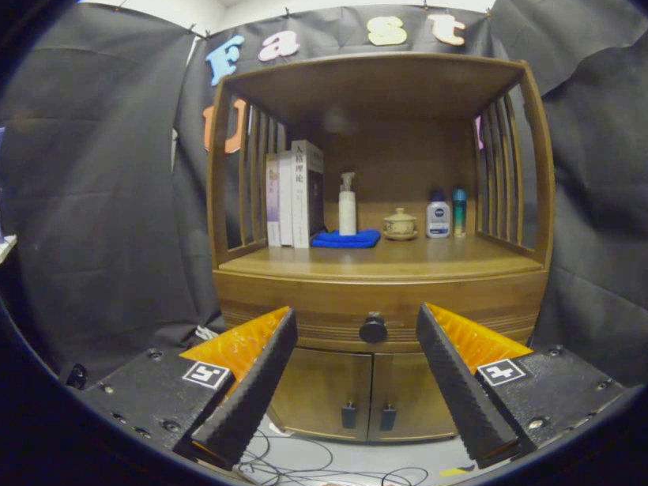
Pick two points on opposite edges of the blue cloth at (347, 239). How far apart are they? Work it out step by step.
True size ≈ 14.4 cm
Opposite edges: (314, 239), (378, 239)
Apparent size = 378 − 314 = 64 px
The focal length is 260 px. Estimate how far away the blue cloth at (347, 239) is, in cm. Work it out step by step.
Distance = focal length × true size / apparent size = 260 × 14.4 / 64 = 58.5 cm
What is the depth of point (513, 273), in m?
0.32
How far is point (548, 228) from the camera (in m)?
0.31
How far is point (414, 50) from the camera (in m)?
0.97
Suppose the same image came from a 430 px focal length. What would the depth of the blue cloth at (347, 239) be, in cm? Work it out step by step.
Distance = focal length × true size / apparent size = 430 × 14.4 / 64 = 96.8 cm
